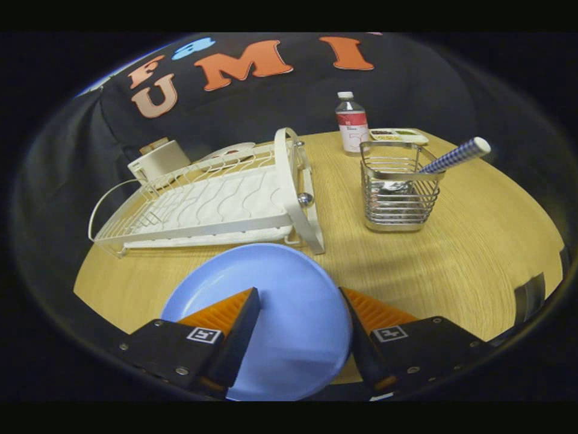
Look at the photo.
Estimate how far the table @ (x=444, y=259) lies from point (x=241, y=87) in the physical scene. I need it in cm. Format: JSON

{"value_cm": 77.2}

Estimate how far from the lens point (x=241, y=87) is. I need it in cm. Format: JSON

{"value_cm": 54.3}

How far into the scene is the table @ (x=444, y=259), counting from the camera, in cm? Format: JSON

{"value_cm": 16.1}

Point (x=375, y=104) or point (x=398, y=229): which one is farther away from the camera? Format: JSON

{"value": "point (x=375, y=104)"}

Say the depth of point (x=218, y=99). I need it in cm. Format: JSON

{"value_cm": 57.8}

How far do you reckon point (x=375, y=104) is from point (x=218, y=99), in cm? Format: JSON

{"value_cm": 56.9}

